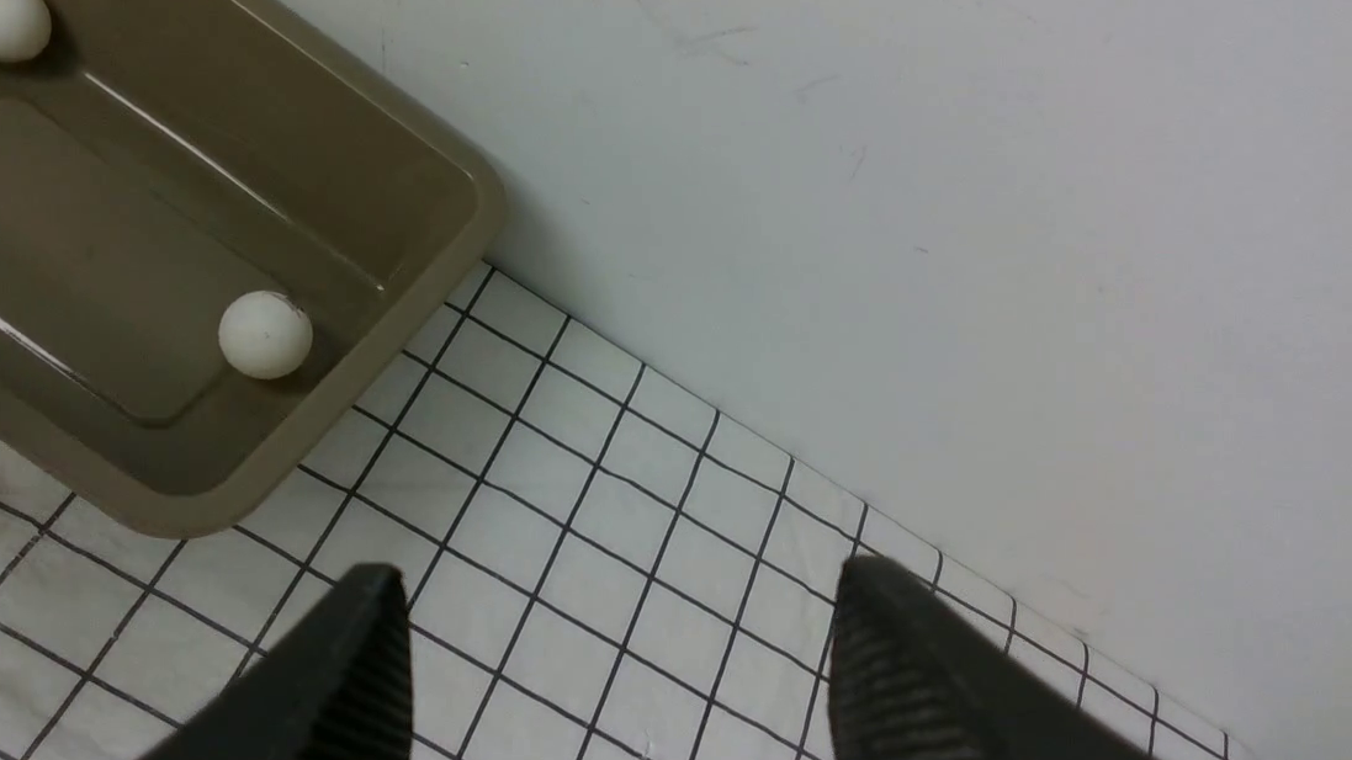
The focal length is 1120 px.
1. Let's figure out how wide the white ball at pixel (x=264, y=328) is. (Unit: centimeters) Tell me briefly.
The white ball at pixel (x=264, y=328) is roughly 3.9 centimeters across.
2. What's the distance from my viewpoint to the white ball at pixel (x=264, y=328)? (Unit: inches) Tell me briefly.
The white ball at pixel (x=264, y=328) is at a depth of 19.1 inches.
